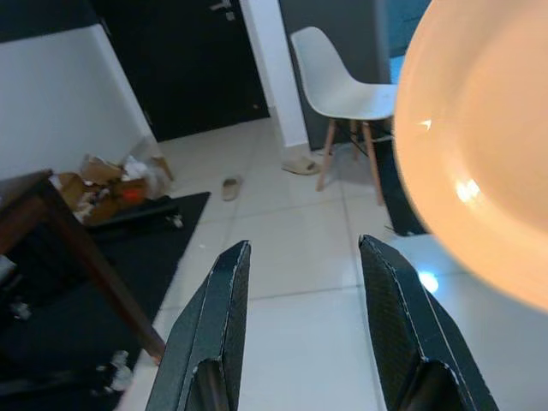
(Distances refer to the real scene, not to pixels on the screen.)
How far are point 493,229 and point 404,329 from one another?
152 millimetres

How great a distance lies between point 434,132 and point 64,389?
3.554 feet

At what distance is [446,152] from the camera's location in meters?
0.18

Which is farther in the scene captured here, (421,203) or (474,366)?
(421,203)

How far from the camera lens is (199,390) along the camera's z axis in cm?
6.5

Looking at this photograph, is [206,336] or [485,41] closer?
[206,336]

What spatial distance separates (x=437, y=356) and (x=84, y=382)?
1.07 m

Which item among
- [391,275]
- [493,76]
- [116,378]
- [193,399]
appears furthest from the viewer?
[116,378]

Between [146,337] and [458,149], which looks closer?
[458,149]

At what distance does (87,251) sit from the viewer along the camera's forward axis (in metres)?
0.83

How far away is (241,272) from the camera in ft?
0.31

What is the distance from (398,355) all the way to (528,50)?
7.58 inches

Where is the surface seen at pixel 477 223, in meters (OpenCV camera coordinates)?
(0.109, 0.010, 0.190)

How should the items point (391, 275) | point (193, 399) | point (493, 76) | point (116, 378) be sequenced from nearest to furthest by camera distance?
point (193, 399)
point (391, 275)
point (493, 76)
point (116, 378)

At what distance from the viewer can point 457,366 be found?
6.5cm

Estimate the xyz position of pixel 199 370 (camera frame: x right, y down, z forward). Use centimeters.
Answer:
(-1.5, 3.1, 6.6)

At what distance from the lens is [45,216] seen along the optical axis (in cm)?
76.1

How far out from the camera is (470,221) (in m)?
0.19

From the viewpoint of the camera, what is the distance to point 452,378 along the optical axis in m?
0.06

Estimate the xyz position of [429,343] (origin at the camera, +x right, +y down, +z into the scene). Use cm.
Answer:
(3.0, 2.7, 6.9)

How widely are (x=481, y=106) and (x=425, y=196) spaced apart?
0.181ft

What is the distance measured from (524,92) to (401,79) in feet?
0.22

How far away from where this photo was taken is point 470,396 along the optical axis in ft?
0.21
